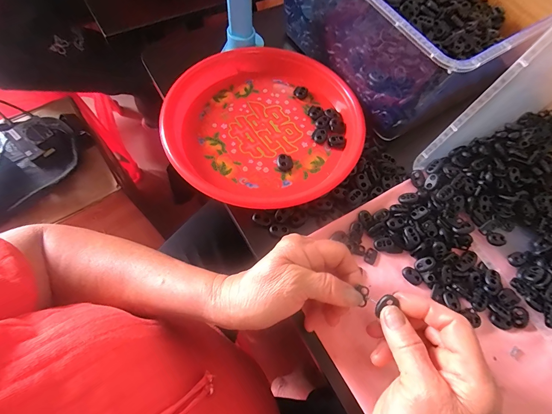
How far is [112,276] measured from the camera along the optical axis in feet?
0.926

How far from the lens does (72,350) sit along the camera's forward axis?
0.198 metres

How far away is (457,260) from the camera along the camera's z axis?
319 mm

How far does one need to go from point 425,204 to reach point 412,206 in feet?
0.046

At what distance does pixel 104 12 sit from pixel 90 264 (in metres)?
0.555

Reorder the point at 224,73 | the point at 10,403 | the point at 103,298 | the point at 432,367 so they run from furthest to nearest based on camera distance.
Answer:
the point at 224,73 > the point at 103,298 > the point at 432,367 > the point at 10,403

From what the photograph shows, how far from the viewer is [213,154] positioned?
358 mm

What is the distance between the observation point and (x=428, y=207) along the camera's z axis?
332 millimetres

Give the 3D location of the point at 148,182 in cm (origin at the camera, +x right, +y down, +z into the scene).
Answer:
(-49.5, -9.7, 115.4)

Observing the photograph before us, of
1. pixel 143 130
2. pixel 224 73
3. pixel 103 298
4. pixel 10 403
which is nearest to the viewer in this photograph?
pixel 10 403

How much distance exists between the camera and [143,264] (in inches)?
11.26

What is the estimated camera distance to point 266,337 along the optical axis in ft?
3.146

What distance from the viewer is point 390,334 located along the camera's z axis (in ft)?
0.743

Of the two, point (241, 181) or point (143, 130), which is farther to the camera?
point (143, 130)

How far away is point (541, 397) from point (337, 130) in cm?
34.0

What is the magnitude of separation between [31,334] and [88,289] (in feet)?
0.271

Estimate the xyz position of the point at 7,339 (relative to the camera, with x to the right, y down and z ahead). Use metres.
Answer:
(-0.171, 0.085, 0.189)

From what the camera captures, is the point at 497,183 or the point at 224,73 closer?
the point at 497,183

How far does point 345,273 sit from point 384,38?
0.271 m

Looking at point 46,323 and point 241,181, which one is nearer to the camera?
point 46,323

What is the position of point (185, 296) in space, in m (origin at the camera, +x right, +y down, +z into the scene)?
(-0.080, 0.079, 0.262)

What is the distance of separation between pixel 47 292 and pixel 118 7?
568 millimetres

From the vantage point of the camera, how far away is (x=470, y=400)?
185 mm
